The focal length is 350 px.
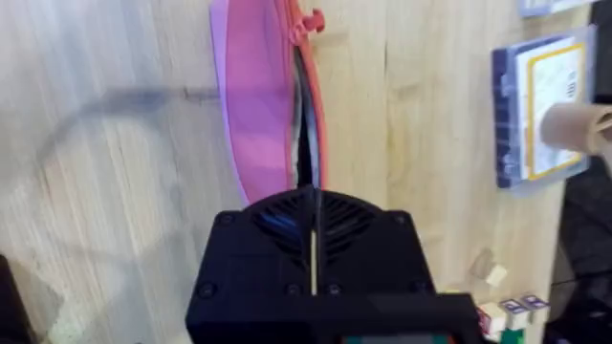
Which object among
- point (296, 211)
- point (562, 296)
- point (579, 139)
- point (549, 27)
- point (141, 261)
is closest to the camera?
point (296, 211)

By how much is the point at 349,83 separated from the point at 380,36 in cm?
5.9

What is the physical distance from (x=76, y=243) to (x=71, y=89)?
0.14m

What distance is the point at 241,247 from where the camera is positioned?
128 millimetres

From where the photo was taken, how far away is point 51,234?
1.021 feet

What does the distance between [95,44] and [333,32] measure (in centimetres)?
21.2

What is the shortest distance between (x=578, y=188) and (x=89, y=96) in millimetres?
2466

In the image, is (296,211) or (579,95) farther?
(579,95)

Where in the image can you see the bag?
[255,105]

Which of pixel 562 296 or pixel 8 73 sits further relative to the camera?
pixel 562 296

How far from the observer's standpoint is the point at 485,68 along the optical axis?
428 millimetres

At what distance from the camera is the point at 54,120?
0.951 feet

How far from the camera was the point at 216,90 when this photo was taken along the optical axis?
32.7 cm

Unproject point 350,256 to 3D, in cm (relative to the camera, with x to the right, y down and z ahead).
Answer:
(1.4, 3.2, 12.5)

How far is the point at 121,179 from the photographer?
319 millimetres

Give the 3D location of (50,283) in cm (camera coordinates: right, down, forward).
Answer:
(-24.0, 10.8, 32.2)

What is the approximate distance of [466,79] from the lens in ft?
1.38

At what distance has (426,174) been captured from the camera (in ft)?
1.44
